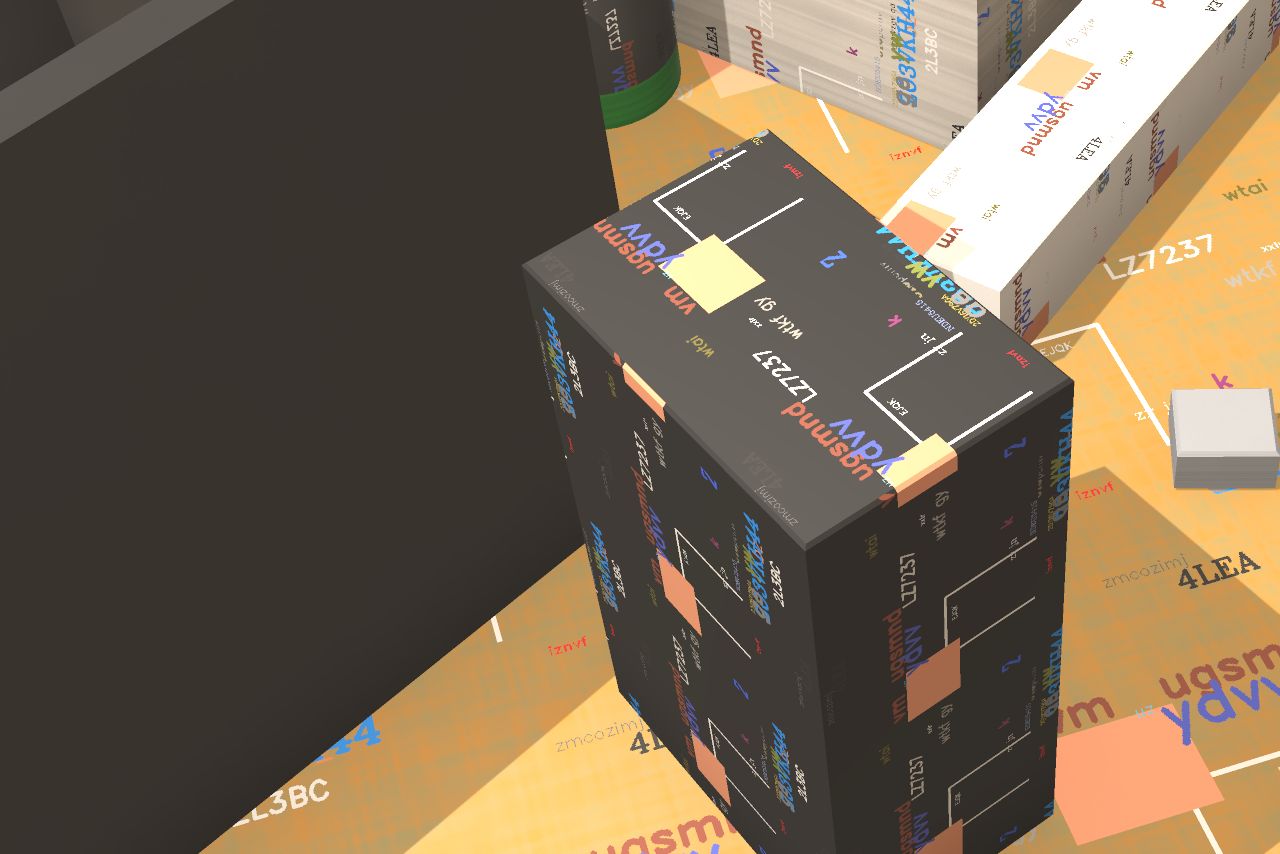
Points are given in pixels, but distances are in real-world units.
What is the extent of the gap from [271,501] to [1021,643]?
17.5 centimetres

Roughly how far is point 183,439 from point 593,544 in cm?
10.2

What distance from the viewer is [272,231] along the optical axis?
44.6 cm

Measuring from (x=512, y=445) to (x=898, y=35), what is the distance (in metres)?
0.206

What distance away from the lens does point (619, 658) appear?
536 millimetres

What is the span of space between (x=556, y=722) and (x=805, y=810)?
0.352ft

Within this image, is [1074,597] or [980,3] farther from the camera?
[980,3]

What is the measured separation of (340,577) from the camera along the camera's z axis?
1.711ft

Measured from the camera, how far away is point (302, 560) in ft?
1.666

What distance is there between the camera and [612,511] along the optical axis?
0.473 m

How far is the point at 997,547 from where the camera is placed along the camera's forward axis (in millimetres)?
419

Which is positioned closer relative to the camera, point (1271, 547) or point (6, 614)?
point (6, 614)

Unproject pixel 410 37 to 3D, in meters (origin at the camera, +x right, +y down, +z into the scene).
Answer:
(-0.049, -0.083, 0.445)

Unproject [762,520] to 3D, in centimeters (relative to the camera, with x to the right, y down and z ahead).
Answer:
(2.3, 1.7, 39.0)

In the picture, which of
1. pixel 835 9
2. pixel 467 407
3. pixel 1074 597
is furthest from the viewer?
pixel 835 9

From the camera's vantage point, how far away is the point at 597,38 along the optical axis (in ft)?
2.228

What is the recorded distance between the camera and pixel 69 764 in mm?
487
